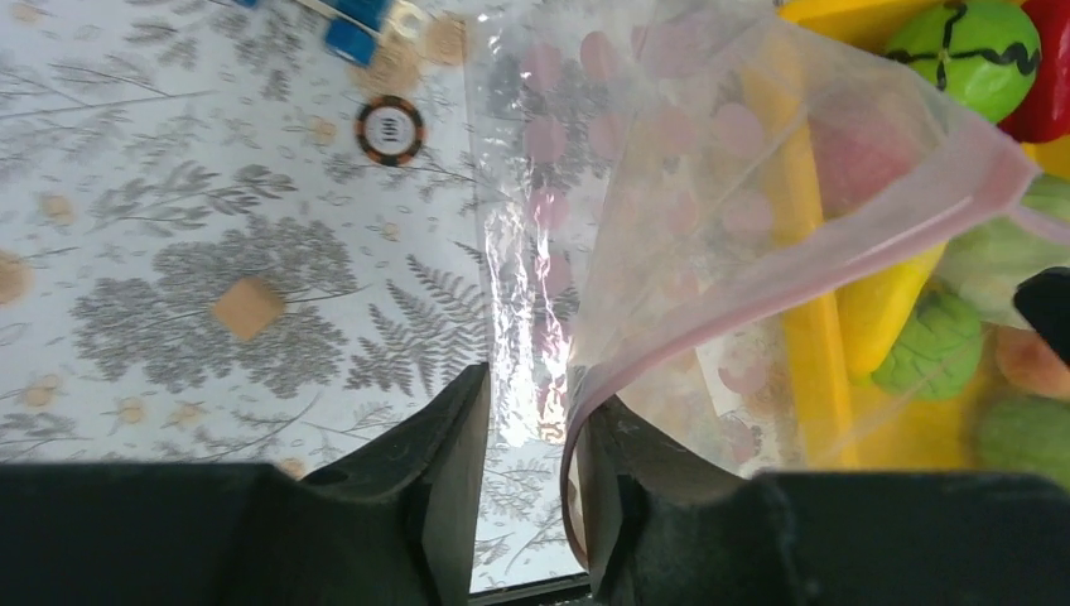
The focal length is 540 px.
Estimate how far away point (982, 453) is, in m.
0.382
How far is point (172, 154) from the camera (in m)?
0.297
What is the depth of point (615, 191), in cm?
34.3
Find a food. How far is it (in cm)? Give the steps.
Pixel: (926, 369)
Endpoints: (911, 393), (967, 304)
Size in pixels = √((967 - 911)² + (393 - 304)²) = 105 px
True size ≈ 6.3 cm
Distance from the camera = focal length · true size / size in pixels = 540 · 6.3 / 105 = 32.4 cm
